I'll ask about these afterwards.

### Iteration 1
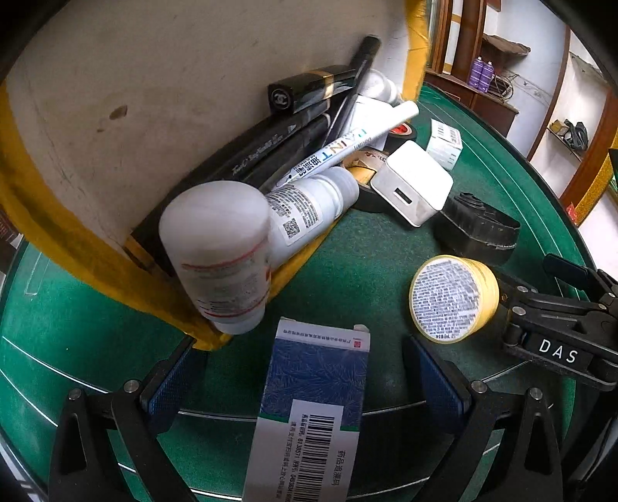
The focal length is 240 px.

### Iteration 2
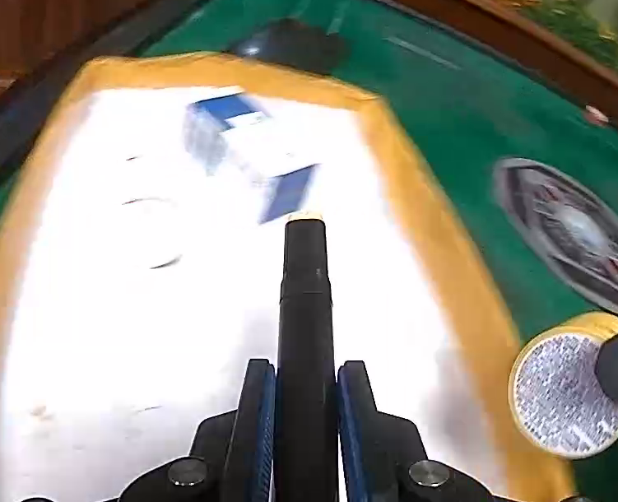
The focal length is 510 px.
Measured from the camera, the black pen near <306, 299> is 13.4 centimetres away.
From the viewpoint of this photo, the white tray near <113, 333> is 18.1 centimetres away.
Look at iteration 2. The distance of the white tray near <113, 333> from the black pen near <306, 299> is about 8.9 centimetres.
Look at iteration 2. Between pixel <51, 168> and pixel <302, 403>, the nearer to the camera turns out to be pixel <302, 403>.
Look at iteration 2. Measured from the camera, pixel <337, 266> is 25.0 centimetres away.
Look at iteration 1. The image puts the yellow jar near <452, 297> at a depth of 9.5 centimetres.
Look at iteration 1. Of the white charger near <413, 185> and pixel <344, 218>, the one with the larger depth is pixel <344, 218>.
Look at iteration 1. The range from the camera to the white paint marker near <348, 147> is 12.4 centimetres.
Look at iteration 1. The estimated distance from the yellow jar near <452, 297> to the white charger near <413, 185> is 6.9 centimetres.
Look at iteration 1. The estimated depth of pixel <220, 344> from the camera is 10.6 centimetres.
